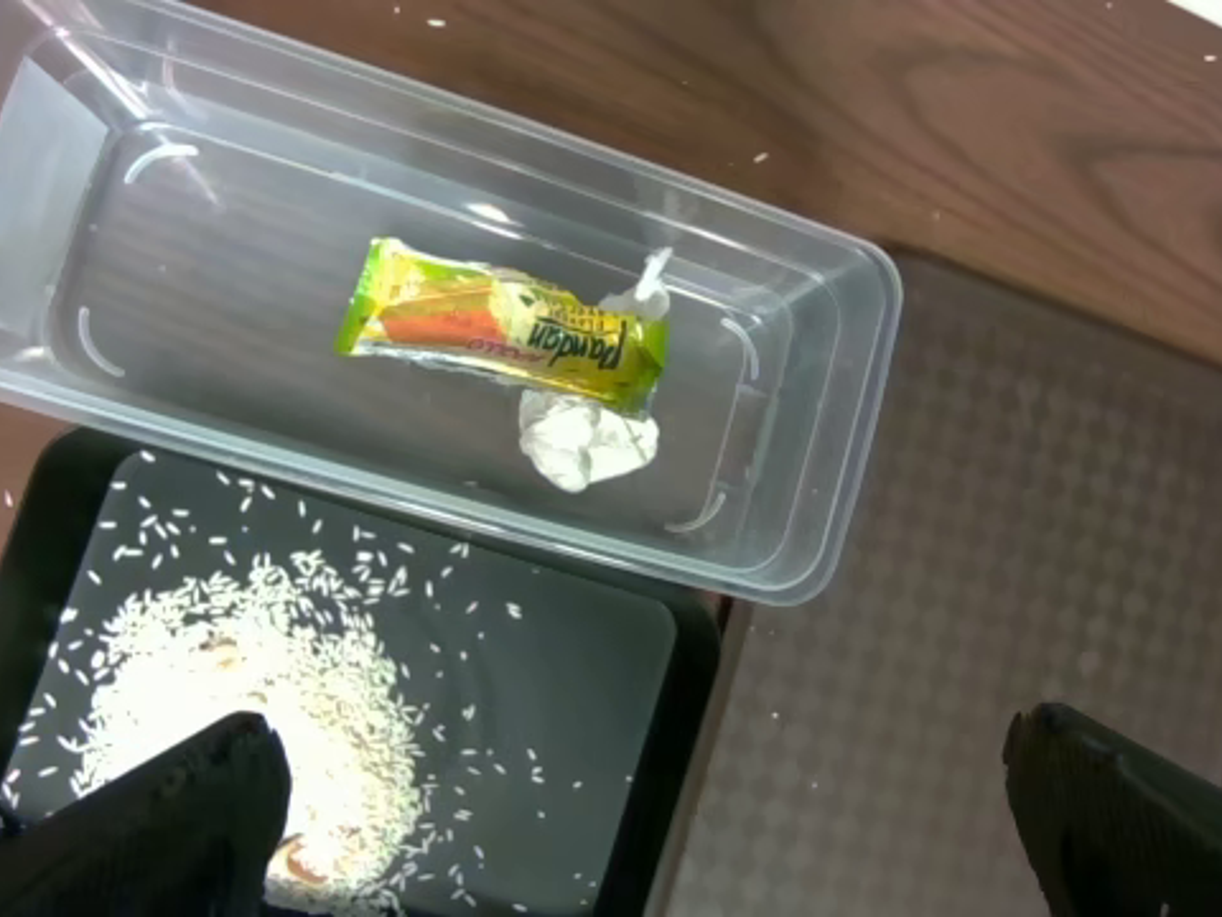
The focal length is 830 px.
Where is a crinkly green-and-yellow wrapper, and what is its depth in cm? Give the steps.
Location: (444, 314)
Edge pixels: (356, 293), (660, 369)
Apparent span = √((660 - 356)² + (369 - 293)²) = 313 px
Real span ≈ 13.1 cm
Distance = focal length · real span / apparent span = 830 · 13.1 / 313 = 34.7 cm
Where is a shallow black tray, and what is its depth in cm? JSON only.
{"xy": [619, 816], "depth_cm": 37.2}
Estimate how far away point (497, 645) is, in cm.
36.5
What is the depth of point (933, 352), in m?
0.408
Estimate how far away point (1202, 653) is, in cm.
42.7
